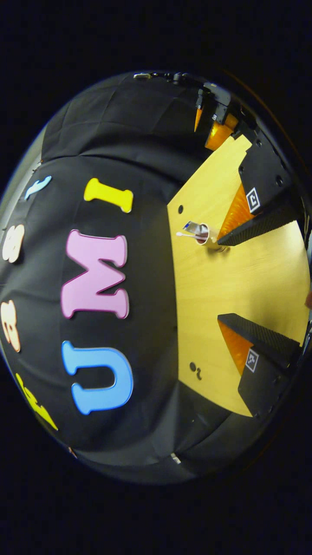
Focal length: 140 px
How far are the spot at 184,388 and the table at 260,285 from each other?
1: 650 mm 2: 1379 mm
1
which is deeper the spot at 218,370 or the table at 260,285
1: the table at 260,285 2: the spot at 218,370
2
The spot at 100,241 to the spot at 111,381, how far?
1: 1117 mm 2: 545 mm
2
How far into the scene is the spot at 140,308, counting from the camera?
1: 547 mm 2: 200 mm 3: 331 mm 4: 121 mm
1
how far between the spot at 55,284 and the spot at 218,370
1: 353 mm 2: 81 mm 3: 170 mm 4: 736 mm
4
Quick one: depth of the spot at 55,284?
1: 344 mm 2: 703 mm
1
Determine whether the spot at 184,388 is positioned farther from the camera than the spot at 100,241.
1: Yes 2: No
1
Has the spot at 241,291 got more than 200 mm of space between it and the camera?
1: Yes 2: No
1
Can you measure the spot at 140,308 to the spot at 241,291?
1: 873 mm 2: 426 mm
2
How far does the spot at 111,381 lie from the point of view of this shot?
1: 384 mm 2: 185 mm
1
